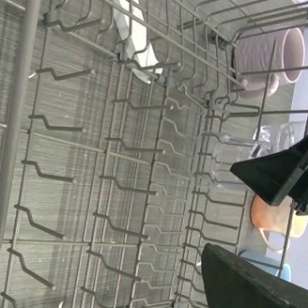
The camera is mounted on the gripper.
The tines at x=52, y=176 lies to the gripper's left.
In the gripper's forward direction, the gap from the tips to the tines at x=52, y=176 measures 209 mm.
